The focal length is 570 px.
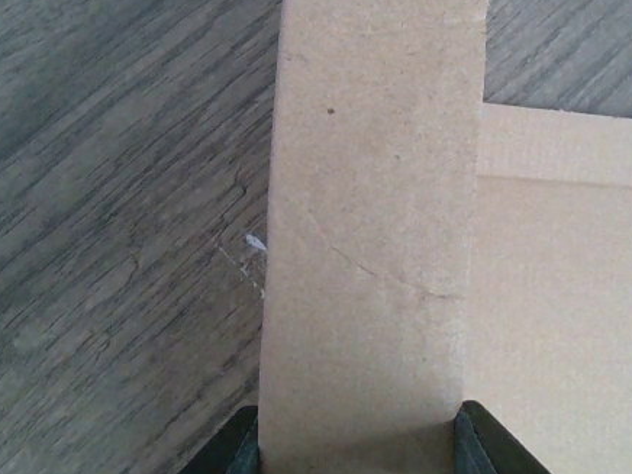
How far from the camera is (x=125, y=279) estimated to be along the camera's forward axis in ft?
0.654

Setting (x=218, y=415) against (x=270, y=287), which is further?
(x=218, y=415)

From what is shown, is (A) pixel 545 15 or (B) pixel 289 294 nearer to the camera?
(B) pixel 289 294

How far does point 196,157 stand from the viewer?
0.206 m

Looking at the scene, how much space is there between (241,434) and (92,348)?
0.431ft

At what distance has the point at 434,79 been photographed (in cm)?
7.9

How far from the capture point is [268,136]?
20.9cm

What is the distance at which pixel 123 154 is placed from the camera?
0.202 meters

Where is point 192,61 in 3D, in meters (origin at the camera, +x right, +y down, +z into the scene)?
(-0.045, -0.064, 0.208)

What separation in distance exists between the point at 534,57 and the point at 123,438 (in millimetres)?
212

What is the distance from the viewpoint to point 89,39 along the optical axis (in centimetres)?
20.3

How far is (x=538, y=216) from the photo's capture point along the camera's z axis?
0.219 m

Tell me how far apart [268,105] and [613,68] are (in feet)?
0.483

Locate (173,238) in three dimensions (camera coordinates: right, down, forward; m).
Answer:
(-0.050, 0.000, 0.202)

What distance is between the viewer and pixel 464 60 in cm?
7.9

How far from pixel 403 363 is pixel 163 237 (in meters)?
0.139

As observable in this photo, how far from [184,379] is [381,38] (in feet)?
0.500

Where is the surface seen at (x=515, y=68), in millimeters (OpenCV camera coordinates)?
(81, -69, 225)

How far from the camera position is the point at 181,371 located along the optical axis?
199 millimetres

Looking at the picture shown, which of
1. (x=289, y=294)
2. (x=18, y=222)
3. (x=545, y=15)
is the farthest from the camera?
(x=545, y=15)

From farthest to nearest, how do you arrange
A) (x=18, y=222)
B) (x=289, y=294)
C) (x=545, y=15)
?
(x=545, y=15), (x=18, y=222), (x=289, y=294)
